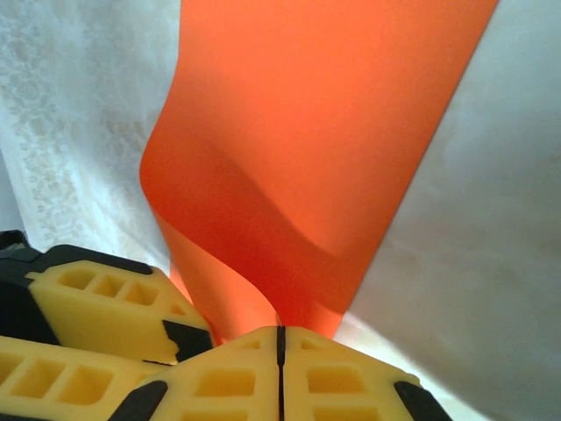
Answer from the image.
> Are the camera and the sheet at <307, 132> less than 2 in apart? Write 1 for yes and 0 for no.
0
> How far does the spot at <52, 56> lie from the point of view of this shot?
I'd say 9 in.
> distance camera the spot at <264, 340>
3 in or so.
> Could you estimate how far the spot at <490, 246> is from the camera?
3 in from the camera.
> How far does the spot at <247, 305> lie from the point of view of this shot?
Somewhere near 5 in.
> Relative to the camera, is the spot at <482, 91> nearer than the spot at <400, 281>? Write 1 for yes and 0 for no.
1
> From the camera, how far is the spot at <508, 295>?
Close to 3 in.
